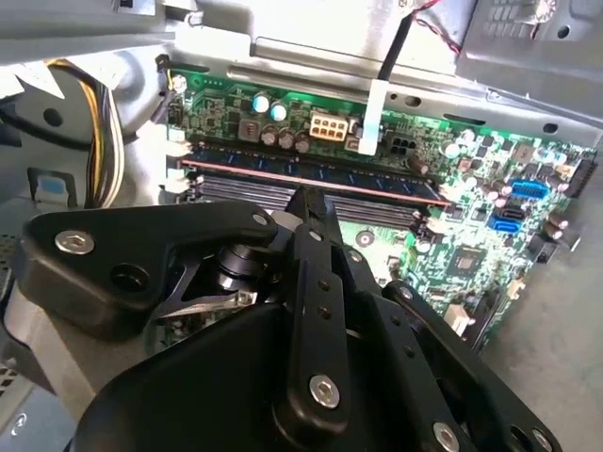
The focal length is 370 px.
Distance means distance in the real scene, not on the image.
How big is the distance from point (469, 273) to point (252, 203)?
19.2cm

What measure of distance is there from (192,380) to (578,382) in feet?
0.795

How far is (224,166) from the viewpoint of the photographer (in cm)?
17.9

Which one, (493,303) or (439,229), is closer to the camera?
(439,229)

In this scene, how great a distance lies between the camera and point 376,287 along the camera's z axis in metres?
0.111

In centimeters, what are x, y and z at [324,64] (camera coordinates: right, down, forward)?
(1.3, -8.7, 20.2)

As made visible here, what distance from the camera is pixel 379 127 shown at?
195 millimetres

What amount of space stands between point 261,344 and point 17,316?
0.045 meters

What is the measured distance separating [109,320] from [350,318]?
0.060 m

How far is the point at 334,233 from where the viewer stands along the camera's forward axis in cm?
13.2

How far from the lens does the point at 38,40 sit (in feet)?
0.286

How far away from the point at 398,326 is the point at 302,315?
0.028m

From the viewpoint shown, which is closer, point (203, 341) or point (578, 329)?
point (203, 341)

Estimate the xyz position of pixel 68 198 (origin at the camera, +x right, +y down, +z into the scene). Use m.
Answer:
(-0.144, -0.017, 0.229)

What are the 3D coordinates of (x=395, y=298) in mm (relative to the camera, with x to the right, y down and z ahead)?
(29, 23, 114)

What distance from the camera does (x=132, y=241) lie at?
0.077m

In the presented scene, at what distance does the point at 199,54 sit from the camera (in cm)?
19.1

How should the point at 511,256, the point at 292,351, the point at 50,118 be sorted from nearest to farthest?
the point at 292,351
the point at 50,118
the point at 511,256

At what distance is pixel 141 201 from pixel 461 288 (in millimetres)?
222

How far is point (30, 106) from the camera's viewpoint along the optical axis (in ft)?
0.670

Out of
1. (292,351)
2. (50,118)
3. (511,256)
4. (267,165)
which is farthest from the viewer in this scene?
(511,256)

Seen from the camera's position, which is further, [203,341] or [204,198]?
[204,198]

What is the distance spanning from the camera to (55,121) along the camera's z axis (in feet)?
0.683
